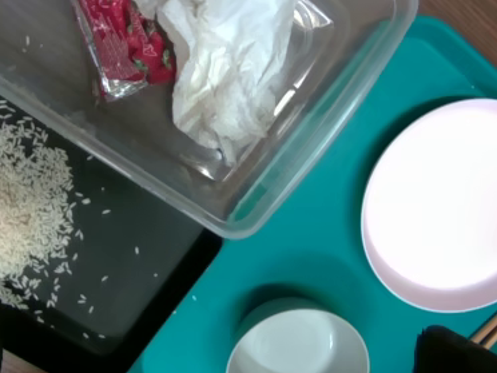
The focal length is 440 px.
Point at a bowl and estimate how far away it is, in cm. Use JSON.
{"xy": [298, 360], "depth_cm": 40.7}
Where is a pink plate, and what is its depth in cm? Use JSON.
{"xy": [470, 186], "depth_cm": 38.1}
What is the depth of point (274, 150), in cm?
35.0
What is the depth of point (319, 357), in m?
0.406
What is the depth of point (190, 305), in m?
0.390
